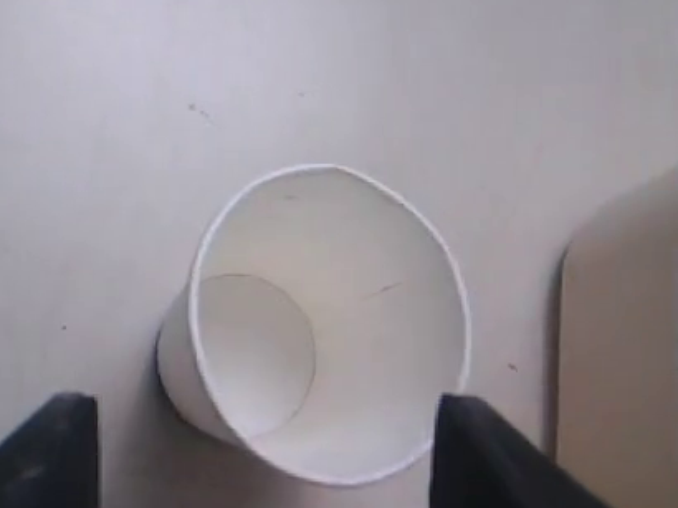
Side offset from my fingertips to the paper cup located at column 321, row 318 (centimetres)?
right 1.7 centimetres

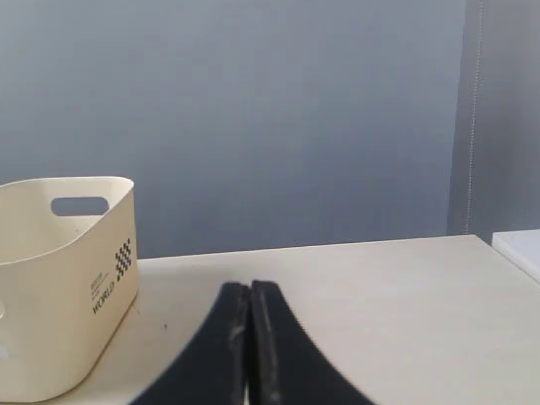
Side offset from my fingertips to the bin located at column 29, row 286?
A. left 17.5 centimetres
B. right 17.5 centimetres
A

